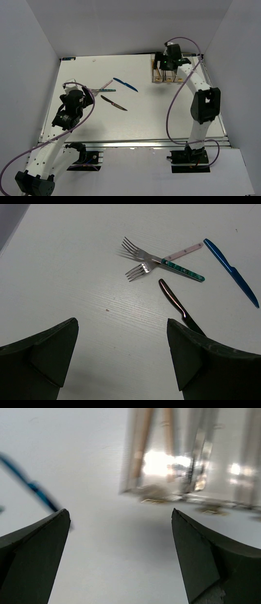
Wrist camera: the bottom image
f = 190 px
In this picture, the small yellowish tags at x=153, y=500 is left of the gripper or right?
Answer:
I'm going with right.
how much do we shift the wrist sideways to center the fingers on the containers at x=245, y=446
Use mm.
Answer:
My estimate is 177 millimetres right.
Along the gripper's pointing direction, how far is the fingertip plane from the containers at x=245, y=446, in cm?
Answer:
Approximately 14.7 centimetres.
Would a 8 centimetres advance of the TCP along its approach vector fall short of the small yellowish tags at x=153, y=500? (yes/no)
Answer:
yes
